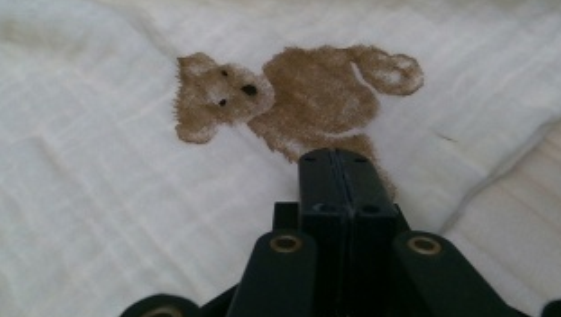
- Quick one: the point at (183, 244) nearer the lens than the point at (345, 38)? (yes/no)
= yes
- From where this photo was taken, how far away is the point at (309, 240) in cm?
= 7.1
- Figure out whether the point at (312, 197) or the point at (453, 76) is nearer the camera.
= point at (312, 197)
